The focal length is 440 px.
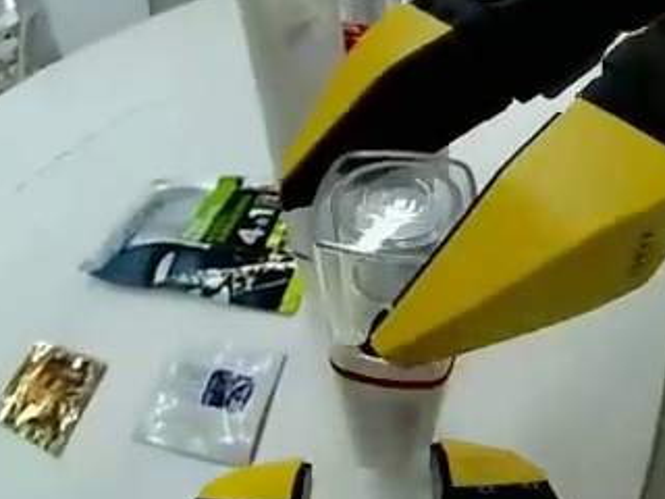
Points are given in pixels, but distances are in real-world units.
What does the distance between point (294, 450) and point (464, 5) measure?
6.99 inches

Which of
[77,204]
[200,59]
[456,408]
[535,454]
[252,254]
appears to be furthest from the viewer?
[200,59]

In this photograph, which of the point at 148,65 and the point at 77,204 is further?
the point at 148,65

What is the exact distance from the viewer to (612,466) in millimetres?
148

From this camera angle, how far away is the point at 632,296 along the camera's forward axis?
8.38 inches

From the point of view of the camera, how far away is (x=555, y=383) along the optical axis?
185mm

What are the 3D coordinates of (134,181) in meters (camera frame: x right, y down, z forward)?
(-0.176, -0.059, 0.358)

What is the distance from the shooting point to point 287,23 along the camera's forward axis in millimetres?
141

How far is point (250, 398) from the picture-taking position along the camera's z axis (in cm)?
19.9

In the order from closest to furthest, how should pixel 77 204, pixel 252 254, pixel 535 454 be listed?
pixel 535 454 → pixel 252 254 → pixel 77 204

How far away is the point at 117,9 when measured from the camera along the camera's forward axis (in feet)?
7.63

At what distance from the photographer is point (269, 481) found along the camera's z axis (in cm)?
9.5

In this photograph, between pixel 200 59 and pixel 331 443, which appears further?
pixel 200 59

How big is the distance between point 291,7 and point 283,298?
0.504ft

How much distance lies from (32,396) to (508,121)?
0.43 meters

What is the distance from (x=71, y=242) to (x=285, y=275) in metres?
0.19

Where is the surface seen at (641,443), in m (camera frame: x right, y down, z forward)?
(0.141, 0.091, 0.152)

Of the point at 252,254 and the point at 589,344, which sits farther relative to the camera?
the point at 252,254

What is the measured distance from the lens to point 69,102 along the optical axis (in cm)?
56.2

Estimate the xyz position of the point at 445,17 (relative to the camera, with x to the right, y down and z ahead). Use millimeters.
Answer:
(22, -46, 77)

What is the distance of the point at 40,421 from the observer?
0.19m

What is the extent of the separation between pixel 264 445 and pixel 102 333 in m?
0.13

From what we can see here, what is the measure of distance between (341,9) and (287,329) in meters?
0.16
